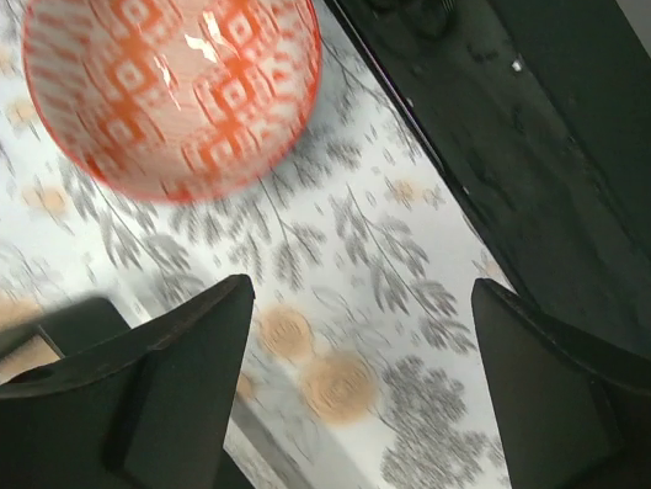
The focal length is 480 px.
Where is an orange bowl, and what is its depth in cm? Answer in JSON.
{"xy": [171, 41], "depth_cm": 22.8}
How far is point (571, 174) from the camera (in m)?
0.25
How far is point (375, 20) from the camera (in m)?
0.24
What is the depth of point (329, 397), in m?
0.26
